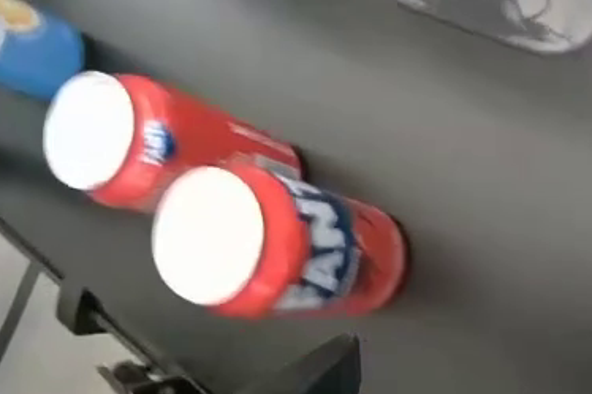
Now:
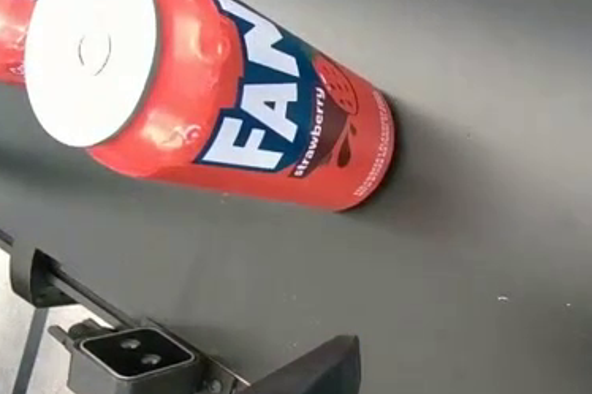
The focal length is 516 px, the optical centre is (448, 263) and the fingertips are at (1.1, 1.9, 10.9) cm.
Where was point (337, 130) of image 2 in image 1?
[367, 273]
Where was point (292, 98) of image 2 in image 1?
[338, 264]
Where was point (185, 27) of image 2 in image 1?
[280, 230]
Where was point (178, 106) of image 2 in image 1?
[269, 282]
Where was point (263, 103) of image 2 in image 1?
[321, 271]
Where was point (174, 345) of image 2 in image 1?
out of view
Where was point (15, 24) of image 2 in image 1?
[141, 182]
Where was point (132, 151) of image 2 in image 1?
[233, 306]
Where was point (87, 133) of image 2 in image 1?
[204, 295]
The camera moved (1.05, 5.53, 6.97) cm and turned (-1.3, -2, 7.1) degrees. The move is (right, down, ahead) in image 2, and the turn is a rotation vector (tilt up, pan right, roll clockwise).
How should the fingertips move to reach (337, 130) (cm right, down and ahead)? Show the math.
In image 1: (367, 273)
Lens distortion: small
With the camera's turn undone = (367, 273) rotated by (1.3, 2, -7.1) degrees = (386, 270)
Parallax in y = 270 - 130 = 140 px
Pixels from centre = 270 - 263 = 7 px
Depth = (focal length · move down - pixels from centre · move ahead) / parallax = (516 · 5.53 - 7 · 6.97) / 140 = (2853.48 - 48.79) / 140 = 2804.69 / 140 = 20.0 cm
Right of the camera = (x - centre x) · depth / focal length = (337 - 448) · 20.0 / 516 = -4.3 cm
Down from the camera = (y - centre y) · depth / focal length = (130 - 263) · 20.0 / 516 = -5.2 cm
Offset = (right, down, depth) - fingertips = (-4.3, -5.2, 20.0) - (1.1, 1.9, 10.9) = (-5.4, -7.1, 9.1) cm
Between the fingers? no
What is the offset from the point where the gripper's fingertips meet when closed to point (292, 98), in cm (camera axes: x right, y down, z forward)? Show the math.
In image 1: (338, 264)
Lens distortion: small
With the camera's turn undone = (338, 264) rotated by (1.3, 2, -7.1) degrees = (357, 265)
Parallax in y = 265 - 98 = 167 px
Pixels from centre = 265 - 263 = 2 px
Depth = (focal length · move down - pixels from centre · move ahead) / parallax = (516 · 5.53 - 2 · 6.97) / 167 = (2853.48 - 13.94) / 167 = 2839.54 / 167 = 17.0 cm
Right of the camera = (x - centre x) · depth / focal length = (292 - 448) · 17.0 / 516 = -5.1 cm
Down from the camera = (y - centre y) · depth / focal length = (98 - 263) · 17.0 / 516 = -5.4 cm
Offset = (right, down, depth) - fingertips = (-5.1, -5.4, 17.0) - (1.1, 1.9, 10.9) = (-6.2, -7.3, 6.1) cm
Between the fingers? no
